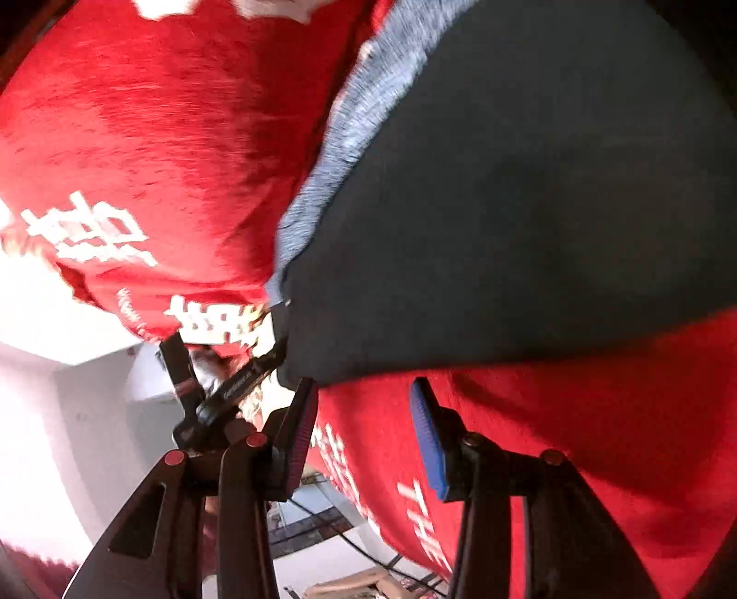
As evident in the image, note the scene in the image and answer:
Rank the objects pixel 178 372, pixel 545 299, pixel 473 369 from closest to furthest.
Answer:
pixel 545 299 → pixel 473 369 → pixel 178 372

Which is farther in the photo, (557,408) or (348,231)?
(348,231)

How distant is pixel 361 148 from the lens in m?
0.148

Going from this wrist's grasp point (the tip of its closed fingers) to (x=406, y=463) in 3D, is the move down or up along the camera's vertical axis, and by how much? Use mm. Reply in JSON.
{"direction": "down", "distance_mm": 80}

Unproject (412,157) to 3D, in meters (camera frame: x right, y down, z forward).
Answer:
(0.022, -0.071, 0.114)

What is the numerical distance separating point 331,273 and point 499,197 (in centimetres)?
15.2

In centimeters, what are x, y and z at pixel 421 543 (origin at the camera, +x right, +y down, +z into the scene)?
(6.6, 25.6, 23.5)

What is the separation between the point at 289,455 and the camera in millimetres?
75

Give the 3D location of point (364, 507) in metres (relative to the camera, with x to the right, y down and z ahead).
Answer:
(0.002, 0.278, 0.340)

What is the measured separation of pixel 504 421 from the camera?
0.107 metres

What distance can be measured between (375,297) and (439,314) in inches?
2.00

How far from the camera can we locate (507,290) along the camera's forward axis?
0.305ft

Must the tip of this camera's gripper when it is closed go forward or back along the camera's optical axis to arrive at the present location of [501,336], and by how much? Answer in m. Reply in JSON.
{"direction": "back", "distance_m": 0.029}

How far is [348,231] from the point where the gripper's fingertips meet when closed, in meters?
0.105

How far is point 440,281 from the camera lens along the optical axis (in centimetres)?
12.1

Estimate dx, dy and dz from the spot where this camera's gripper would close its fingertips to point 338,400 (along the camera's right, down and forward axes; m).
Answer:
(-0.024, 0.047, 0.135)

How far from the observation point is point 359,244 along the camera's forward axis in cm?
17.3

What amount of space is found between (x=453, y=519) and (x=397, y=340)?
15.2 cm

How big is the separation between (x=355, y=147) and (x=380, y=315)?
0.344 feet

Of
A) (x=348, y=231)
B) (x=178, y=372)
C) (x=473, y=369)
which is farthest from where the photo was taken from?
(x=178, y=372)

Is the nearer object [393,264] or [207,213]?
[393,264]

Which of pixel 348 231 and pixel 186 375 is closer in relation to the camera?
pixel 348 231

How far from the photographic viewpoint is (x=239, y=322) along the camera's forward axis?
750 millimetres

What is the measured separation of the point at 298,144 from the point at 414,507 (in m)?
0.347

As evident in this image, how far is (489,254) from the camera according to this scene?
0.095 m

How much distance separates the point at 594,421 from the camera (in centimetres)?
7.0

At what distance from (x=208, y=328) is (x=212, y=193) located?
61.8 cm
